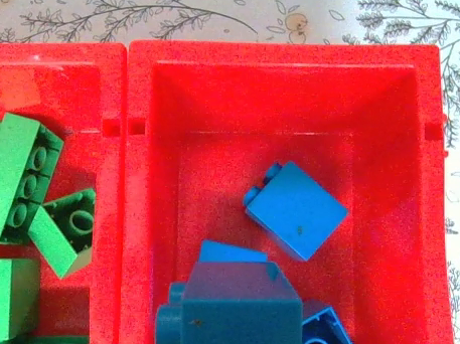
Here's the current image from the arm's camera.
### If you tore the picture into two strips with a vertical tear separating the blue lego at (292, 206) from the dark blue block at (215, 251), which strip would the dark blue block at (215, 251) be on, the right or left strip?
Left

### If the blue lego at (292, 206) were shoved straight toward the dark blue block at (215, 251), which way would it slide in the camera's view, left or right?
Left

